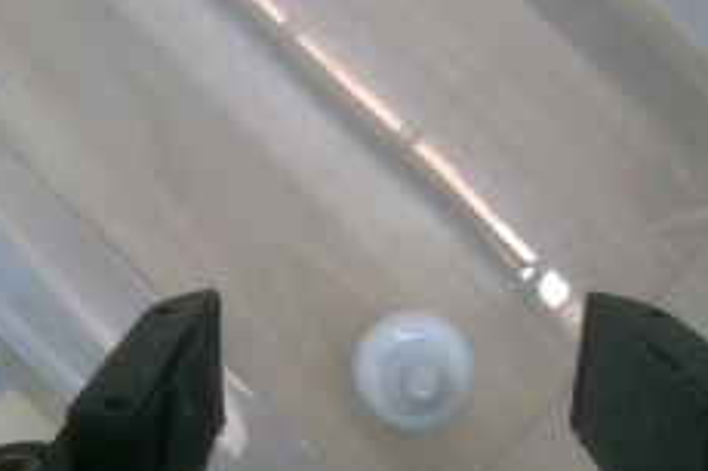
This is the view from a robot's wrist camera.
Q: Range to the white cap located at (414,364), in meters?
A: 0.223 m
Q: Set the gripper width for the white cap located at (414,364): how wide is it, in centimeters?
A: 3.8 cm
